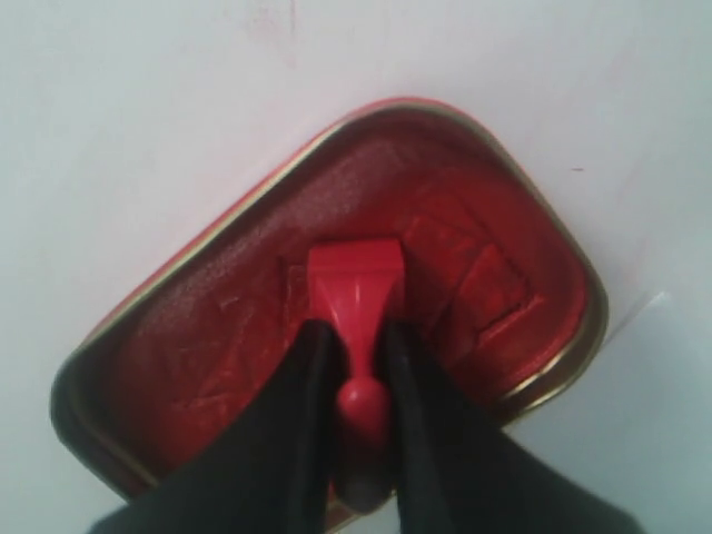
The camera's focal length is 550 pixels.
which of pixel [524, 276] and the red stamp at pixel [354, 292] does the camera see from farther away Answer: pixel [524, 276]
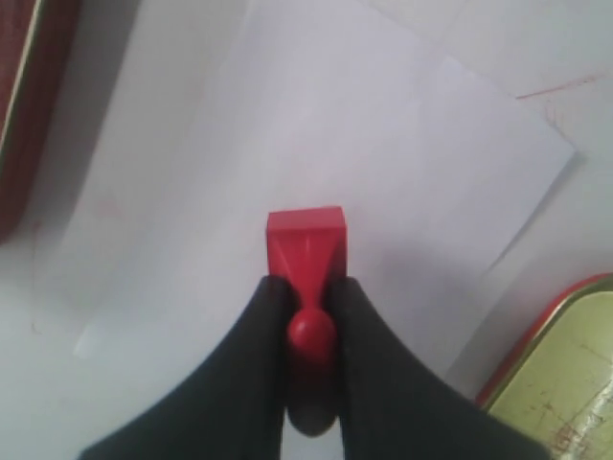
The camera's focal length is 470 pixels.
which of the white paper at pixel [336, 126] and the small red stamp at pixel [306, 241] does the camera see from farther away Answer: the white paper
